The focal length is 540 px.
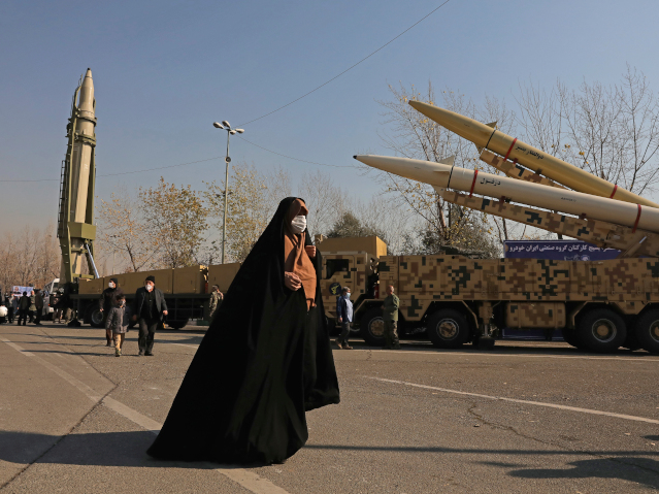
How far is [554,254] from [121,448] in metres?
18.2

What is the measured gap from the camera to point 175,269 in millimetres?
20996

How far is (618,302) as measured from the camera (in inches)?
537

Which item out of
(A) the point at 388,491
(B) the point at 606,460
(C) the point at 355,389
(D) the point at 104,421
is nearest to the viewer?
(A) the point at 388,491

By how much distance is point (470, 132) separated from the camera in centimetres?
1756

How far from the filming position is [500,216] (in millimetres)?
15534

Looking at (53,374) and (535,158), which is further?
(535,158)

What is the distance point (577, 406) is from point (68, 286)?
916 inches

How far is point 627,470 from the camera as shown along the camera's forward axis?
11.5 feet

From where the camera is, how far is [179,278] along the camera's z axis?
68.4ft

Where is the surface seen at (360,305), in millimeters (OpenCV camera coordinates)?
(863, 1634, 15065)

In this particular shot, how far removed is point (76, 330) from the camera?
19376 millimetres

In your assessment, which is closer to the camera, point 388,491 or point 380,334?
point 388,491

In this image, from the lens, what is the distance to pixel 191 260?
126ft

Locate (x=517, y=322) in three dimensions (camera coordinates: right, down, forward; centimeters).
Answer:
(495, 199, 1423)

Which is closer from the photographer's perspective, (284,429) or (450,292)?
(284,429)

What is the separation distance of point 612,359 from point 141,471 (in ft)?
35.8

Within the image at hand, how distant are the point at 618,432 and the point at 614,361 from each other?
7264 mm

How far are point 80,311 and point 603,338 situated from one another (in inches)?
771

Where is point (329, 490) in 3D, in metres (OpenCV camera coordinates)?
(0.00, 1.39, 3.11)

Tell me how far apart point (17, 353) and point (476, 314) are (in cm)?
1092

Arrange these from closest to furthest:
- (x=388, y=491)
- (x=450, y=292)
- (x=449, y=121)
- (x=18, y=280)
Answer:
(x=388, y=491)
(x=450, y=292)
(x=449, y=121)
(x=18, y=280)

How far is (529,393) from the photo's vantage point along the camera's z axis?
680 cm
